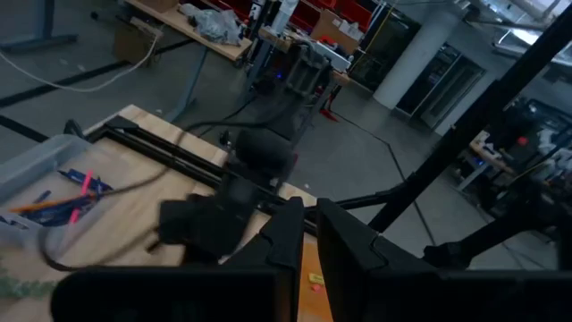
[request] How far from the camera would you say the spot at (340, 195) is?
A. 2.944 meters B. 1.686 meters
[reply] A. 2.944 meters
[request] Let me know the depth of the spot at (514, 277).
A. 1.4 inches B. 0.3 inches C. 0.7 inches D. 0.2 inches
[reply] A. 1.4 inches
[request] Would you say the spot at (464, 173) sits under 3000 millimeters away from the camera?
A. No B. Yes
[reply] A. No
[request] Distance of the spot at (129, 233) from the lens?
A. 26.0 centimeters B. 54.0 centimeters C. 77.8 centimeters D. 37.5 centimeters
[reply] B. 54.0 centimeters
